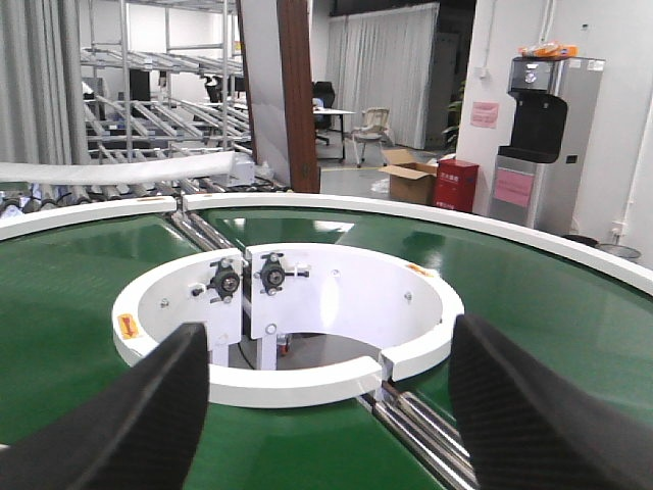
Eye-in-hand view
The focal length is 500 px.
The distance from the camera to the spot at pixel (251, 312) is 1.21 m.
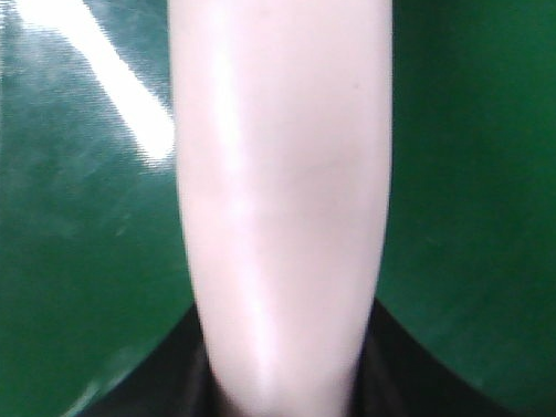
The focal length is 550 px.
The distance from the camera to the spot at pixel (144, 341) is 0.25 m.
